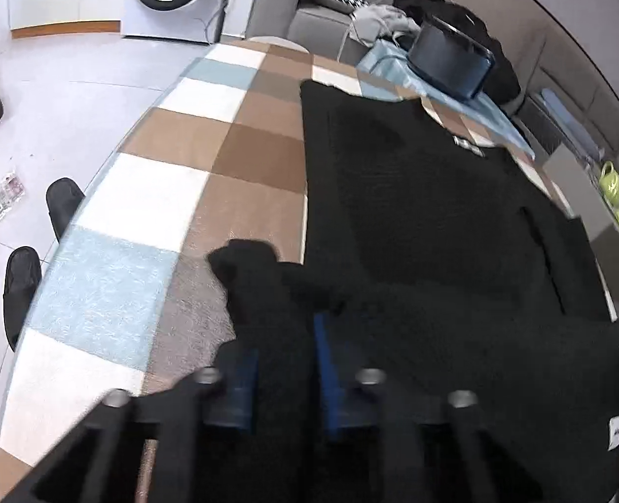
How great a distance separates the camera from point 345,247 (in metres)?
0.191

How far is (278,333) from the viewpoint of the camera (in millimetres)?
127

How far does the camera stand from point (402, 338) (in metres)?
0.165

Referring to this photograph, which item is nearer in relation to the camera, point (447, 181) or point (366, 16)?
point (447, 181)

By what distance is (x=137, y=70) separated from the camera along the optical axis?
3.810 feet

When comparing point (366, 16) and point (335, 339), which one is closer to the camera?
point (335, 339)

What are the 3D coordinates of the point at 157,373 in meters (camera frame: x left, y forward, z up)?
(0.067, 0.117, -0.056)

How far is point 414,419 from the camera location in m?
0.064

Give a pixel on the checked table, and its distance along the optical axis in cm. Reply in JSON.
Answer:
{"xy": [180, 147], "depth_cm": 19.7}

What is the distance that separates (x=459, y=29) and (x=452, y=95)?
0.795 metres

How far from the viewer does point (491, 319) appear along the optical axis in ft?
0.636

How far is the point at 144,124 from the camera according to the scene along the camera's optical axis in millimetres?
200

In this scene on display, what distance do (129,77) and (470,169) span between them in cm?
153.4

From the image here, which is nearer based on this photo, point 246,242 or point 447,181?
point 246,242

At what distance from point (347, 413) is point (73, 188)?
948 mm

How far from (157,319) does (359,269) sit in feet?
0.387

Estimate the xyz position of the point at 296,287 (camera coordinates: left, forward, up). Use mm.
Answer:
(7, 157, -19)

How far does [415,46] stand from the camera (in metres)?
0.794
